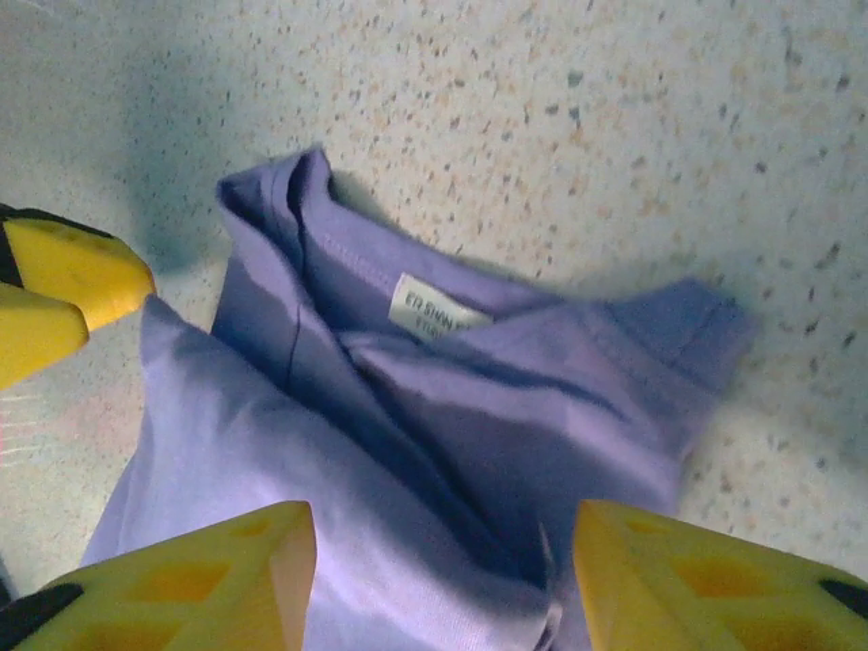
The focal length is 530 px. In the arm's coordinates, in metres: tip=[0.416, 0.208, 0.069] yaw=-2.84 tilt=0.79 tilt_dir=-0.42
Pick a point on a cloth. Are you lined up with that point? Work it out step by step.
Cloth: at (444, 457)
Going straight down, the gripper lands at: (553, 478)
Error right in the picture ≈ -0.032 m
Error up in the picture ≈ 0.002 m
Picture right, in the arm's axes = (cos(yaw), sin(yaw)) = (cos(-2.84), sin(-2.84)) = (-0.955, -0.297)
Picture up, in the arm's axes = (-sin(yaw), cos(yaw)) = (0.297, -0.955)
Move = error right * picture right + error up * picture up = -0.032 * (-0.955, -0.297) + 0.002 * (0.297, -0.955) = (0.031, 0.008) m
New position = tip + move = (0.416, 0.208) + (0.031, 0.008) = (0.447, 0.216) m
Distance to move = sqrt(0.031^2 + 0.008^2) = 0.032 m
Lined up (within 0.02 m)? 0.032 >= 0.02, so no
